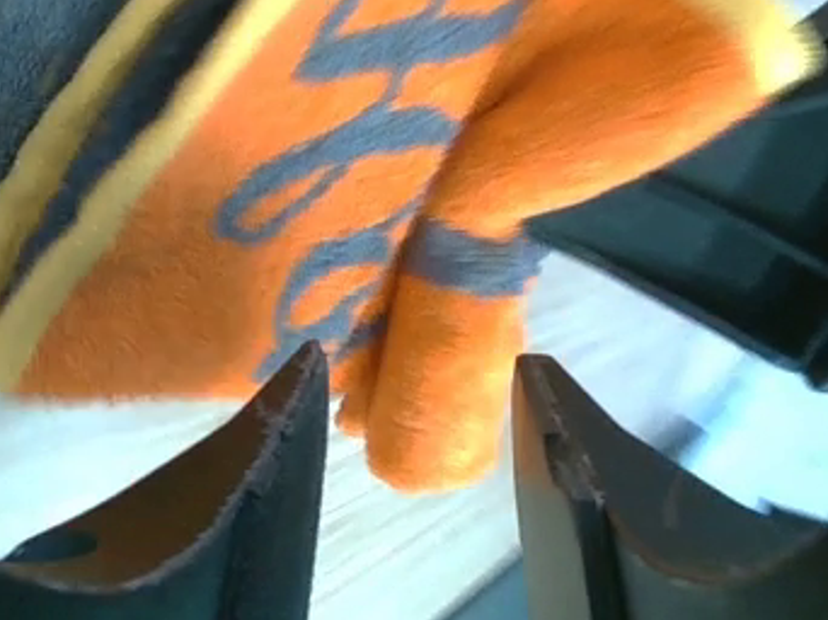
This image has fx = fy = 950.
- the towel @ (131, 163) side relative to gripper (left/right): Left.
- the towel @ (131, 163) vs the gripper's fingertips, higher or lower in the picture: Higher.
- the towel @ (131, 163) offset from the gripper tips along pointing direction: 10 mm.
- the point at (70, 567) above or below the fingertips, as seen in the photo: Below.
